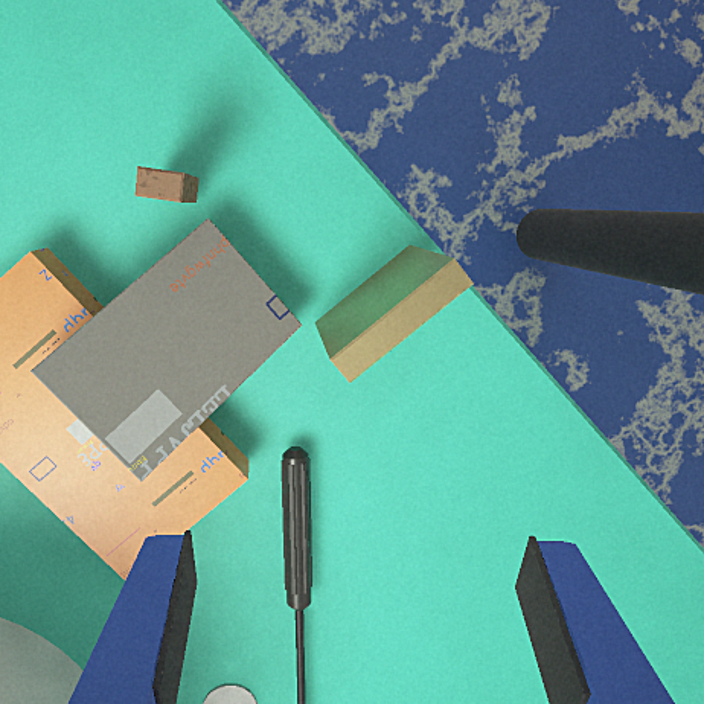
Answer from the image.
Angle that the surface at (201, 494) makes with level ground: 0 deg
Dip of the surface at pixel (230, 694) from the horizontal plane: 2 deg
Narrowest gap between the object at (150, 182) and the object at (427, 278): 68 mm
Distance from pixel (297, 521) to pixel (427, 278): 128 mm
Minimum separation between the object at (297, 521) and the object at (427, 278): 47 mm
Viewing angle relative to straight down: 15 deg
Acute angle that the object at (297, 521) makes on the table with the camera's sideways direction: 90 deg
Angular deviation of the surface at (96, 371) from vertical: 69 deg
